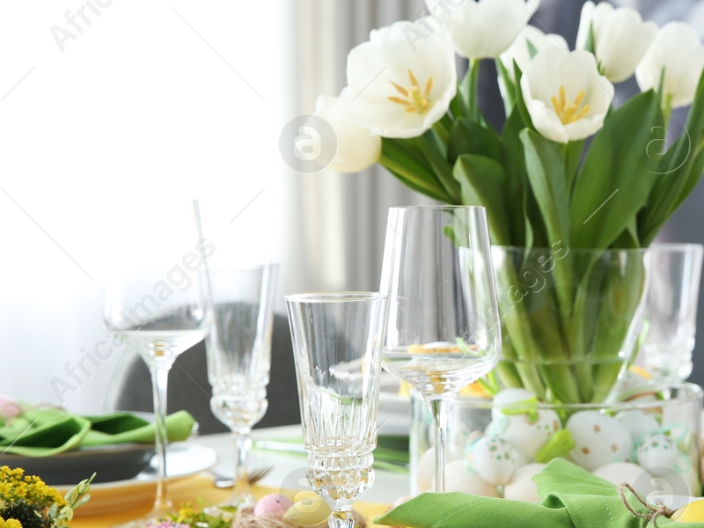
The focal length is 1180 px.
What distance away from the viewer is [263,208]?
3.64 metres

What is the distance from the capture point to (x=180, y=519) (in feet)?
4.04

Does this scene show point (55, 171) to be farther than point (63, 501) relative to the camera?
Yes

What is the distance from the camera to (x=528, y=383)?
128cm

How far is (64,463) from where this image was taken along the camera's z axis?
4.52 feet

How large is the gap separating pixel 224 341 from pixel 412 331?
13.3 inches

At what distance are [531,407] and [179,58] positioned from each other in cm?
251

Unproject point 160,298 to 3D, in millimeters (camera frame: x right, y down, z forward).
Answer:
(-201, 38, 1282)

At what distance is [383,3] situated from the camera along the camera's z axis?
3.90 m

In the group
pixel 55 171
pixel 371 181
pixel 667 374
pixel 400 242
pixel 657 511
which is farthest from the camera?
pixel 371 181

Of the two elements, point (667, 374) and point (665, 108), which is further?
point (667, 374)

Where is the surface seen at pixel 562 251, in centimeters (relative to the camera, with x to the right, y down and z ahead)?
(22, -1, 124)

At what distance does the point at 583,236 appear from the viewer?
4.14ft

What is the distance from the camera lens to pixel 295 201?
3.70 metres

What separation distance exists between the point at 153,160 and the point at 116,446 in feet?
6.69

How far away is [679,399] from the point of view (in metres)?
1.14

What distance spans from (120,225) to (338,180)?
838mm

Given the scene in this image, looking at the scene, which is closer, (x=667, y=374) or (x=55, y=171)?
(x=667, y=374)

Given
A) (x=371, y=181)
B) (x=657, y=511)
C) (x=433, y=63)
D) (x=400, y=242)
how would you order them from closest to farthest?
1. (x=657, y=511)
2. (x=400, y=242)
3. (x=433, y=63)
4. (x=371, y=181)

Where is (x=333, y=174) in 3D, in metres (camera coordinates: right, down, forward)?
(-0.06, -0.28, 3.81)

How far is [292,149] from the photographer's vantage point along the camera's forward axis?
3665 millimetres

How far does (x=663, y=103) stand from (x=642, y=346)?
1.03ft

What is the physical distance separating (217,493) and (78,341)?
6.31 ft
